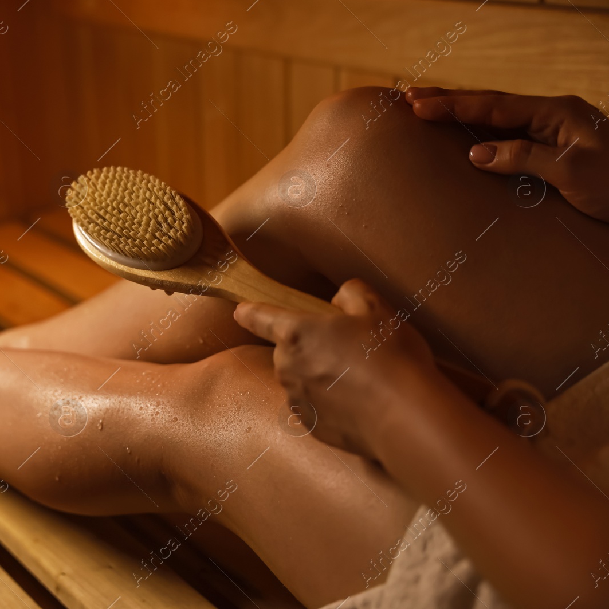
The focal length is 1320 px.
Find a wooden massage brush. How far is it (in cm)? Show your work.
Pixel: (197, 254)
Endpoints: (66, 196), (542, 401)
Apparent size = sqrt((542 - 66)^2 + (401 - 196)^2) = 518 px
Real size: about 36.0 cm
Distance from the camera = focal length * real size / apparent size = 1320 * 36.0 / 518 = 91.7 cm
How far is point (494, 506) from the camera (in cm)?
72.6
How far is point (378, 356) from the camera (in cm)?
75.9
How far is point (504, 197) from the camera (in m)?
0.88
